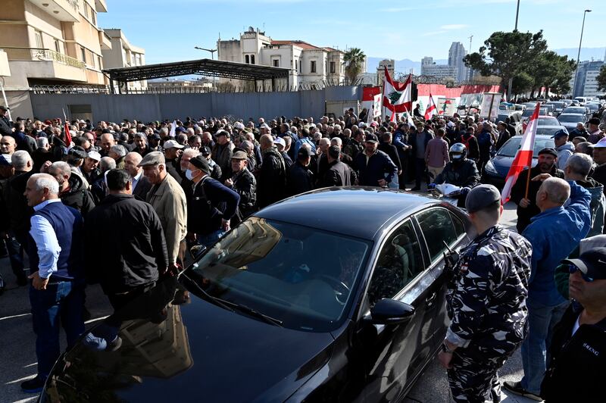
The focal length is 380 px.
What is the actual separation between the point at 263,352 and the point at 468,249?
1.47 m

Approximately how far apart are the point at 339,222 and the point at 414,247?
2.28 ft

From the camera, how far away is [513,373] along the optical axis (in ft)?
12.0

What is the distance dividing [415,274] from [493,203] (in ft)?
2.88

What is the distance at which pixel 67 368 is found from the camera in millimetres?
2367

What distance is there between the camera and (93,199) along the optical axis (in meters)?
5.28

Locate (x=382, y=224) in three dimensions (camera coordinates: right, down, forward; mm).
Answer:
(613, 179, 2924)

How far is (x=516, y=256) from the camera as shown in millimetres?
2439

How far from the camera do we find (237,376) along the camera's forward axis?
6.75 ft

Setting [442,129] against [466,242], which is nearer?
[466,242]

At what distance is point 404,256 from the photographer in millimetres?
3016

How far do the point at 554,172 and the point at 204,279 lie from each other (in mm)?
4760

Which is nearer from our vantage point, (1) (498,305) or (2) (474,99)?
(1) (498,305)

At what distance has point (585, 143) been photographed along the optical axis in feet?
20.0

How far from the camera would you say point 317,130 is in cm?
1091

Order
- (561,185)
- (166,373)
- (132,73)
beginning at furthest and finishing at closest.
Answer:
(132,73)
(561,185)
(166,373)

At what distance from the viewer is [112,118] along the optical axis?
24.5 metres

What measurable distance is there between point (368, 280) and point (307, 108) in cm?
2480

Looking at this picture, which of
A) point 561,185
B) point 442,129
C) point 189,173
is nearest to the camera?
point 561,185

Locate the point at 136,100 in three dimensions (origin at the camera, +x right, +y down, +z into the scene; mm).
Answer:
(-10861, -6606, 24656)

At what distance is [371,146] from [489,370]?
499 centimetres

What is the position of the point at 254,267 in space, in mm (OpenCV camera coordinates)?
(-378, 515, 2969)

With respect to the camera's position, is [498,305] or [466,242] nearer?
[498,305]
